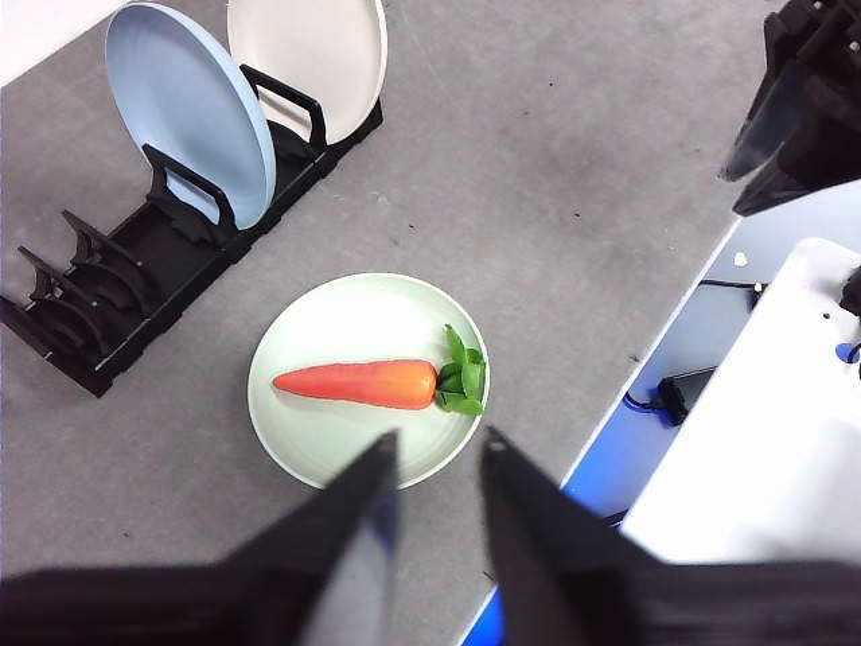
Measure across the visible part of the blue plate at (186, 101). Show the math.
Physical span: about 20.0 cm
Edges: (110, 26), (273, 189)
Apparent span = sqrt((273 - 110)^2 + (189 - 26)^2) = 231 px
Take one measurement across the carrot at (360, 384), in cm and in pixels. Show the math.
Physical span: about 14.0 cm
Edges: (273, 384), (435, 384)
Apparent span = 435 - 273 = 162 px
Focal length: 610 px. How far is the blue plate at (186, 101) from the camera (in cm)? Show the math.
Depth = focal length * physical span / apparent span = 610 * 20.0 / 231 = 52.8 cm
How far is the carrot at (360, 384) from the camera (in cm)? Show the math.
Depth = focal length * physical span / apparent span = 610 * 14.0 / 162 = 52.7 cm
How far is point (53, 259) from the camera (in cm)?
61.4
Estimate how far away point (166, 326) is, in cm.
56.9
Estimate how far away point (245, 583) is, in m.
0.055
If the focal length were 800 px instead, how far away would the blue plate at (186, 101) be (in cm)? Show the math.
Depth = focal length * physical span / apparent span = 800 * 20.0 / 231 = 69.3 cm
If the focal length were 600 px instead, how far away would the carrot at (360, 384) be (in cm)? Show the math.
Depth = focal length * physical span / apparent span = 600 * 14.0 / 162 = 51.9 cm
